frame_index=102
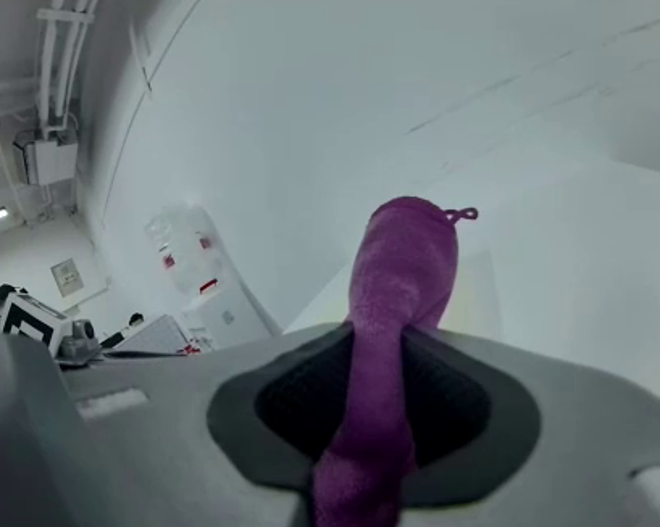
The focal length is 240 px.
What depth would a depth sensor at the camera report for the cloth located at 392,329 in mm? 105 millimeters.
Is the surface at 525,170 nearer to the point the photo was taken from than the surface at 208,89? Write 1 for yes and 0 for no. 1
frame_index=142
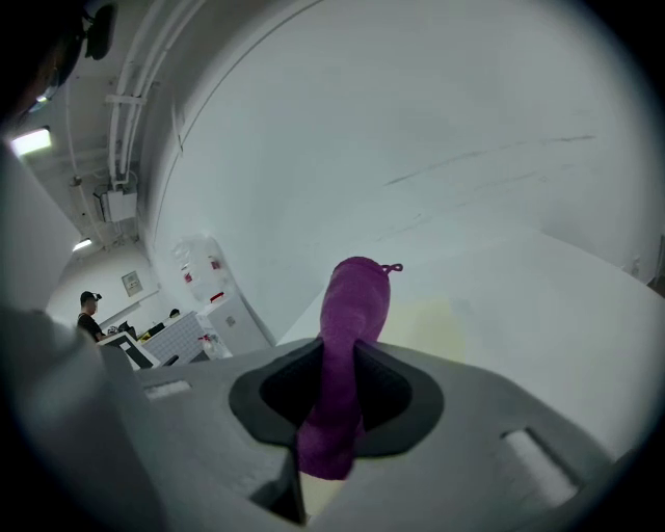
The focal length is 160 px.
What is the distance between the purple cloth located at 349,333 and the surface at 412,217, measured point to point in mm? 512 millimeters.
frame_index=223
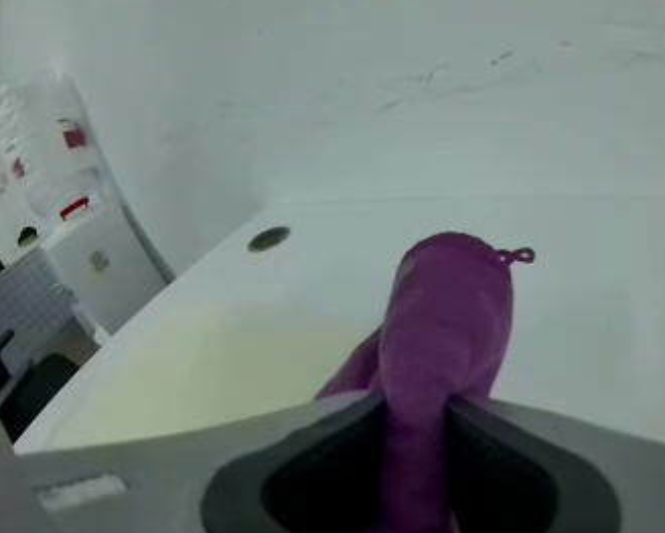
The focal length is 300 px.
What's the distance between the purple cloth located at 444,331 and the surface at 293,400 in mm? 171 millimeters.
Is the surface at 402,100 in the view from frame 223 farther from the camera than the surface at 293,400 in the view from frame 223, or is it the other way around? The surface at 402,100 in the view from frame 223.
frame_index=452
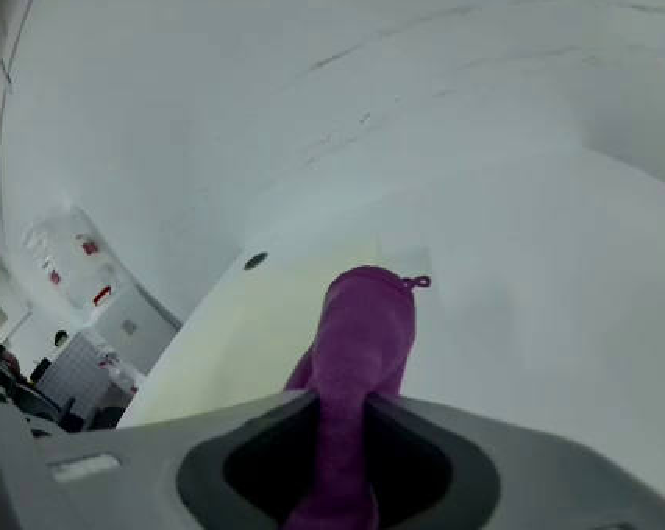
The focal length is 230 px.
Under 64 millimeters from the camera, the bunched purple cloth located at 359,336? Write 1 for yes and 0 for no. 0
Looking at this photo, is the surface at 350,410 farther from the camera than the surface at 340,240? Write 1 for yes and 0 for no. 0
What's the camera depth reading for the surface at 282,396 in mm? 93 millimeters.
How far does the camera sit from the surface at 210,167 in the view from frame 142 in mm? 775 millimeters.
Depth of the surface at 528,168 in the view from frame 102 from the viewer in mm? 498 millimeters.
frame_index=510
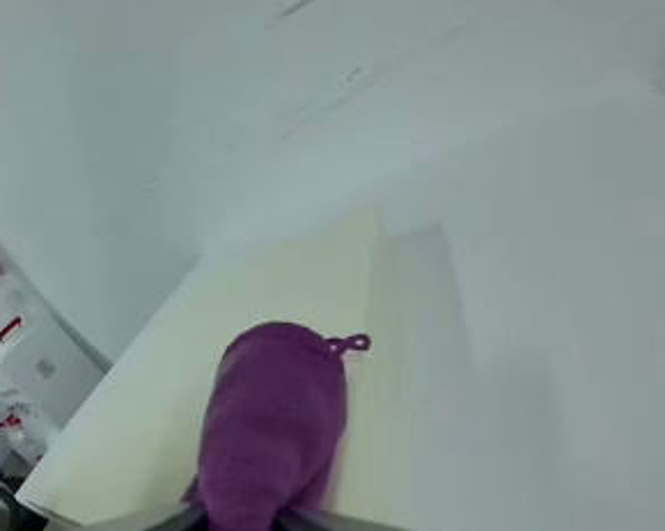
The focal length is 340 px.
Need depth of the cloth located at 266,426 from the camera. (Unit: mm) 98 millimeters.
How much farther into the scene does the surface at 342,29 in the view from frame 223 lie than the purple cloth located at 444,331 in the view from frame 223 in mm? 236 millimeters.
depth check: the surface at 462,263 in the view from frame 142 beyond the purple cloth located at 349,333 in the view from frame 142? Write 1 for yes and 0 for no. 1
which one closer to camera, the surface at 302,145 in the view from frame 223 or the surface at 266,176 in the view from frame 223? The surface at 302,145 in the view from frame 223.
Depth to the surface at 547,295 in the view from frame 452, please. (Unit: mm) 175 millimeters.
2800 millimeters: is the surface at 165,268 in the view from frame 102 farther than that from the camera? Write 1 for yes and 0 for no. 0
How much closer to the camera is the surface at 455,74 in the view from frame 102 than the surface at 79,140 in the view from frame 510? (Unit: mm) 177 millimeters.
